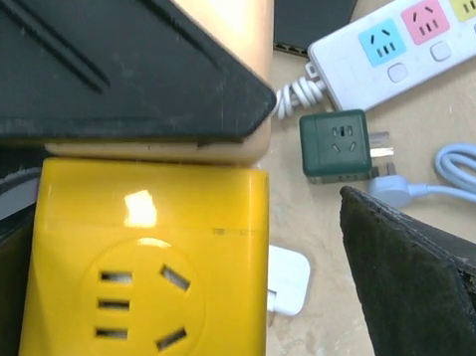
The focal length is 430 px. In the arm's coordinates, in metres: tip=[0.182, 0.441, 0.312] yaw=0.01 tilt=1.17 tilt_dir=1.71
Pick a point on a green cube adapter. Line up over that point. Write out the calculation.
Green cube adapter: pixel (335, 143)
Where the gripper would land: (209, 201)
Gap right in the picture ≈ 0.036 m
Gap up in the picture ≈ 0.084 m
Picture right, in the arm's axes = (cos(yaw), sin(yaw)) = (cos(0.01), sin(0.01)) = (1.000, 0.010)
Picture up, in the arm's axes = (-sin(yaw), cos(yaw)) = (-0.010, 1.000)
Move = gap right × picture right + gap up × picture up = 0.036 × (1.000, 0.010) + 0.084 × (-0.010, 1.000) = (0.035, 0.084) m
Goal = tip + move = (0.182, 0.441) + (0.035, 0.084) = (0.217, 0.525) m
Distance to move = √(0.035² + 0.084²) = 0.091 m
Lined up before moving (within 0.02 m)? 0.091 ≥ 0.02, so no
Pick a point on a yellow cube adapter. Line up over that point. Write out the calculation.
Yellow cube adapter: pixel (144, 259)
Where the gripper would land: (209, 201)
Gap right in the picture ≈ 0.000 m
Gap up in the picture ≈ -0.021 m
Picture right, in the arm's axes = (cos(yaw), sin(yaw)) = (cos(0.01), sin(0.01)) = (1.000, 0.010)
Picture up, in the arm's axes = (-sin(yaw), cos(yaw)) = (-0.010, 1.000)
Move = gap right × picture right + gap up × picture up = 0.000 × (1.000, 0.010) + (-0.021) × (-0.010, 1.000) = (0.000, -0.021) m
Goal = tip + move = (0.182, 0.441) + (0.000, -0.021) = (0.182, 0.420) m
Distance to move = √(0.000² + (-0.021)²) = 0.021 m
Lined up before moving (within 0.02 m)? 0.021 ≥ 0.02, so no
